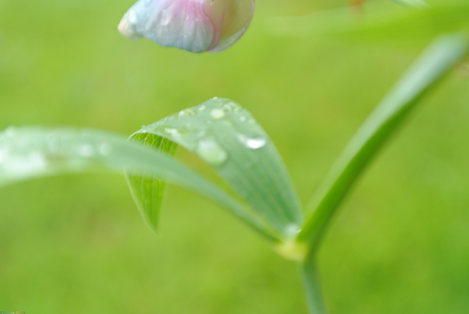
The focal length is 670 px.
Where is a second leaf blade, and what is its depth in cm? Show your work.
Location: (237, 156)
Edge pixels: (183, 110), (301, 215)
Apparent size = √((301 - 183)² + (215 - 110)²) = 158 px
Physical size ≈ 2.5 cm
Distance from the camera = focal length × physical size / apparent size = 670 × 2.5 / 158 = 10.6 cm
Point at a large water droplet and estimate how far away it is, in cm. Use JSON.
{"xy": [211, 152], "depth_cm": 10.0}
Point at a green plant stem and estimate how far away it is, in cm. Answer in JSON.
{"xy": [313, 286], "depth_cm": 11.2}
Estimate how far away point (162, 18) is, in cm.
11.1
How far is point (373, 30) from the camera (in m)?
0.077
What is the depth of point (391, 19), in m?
0.077
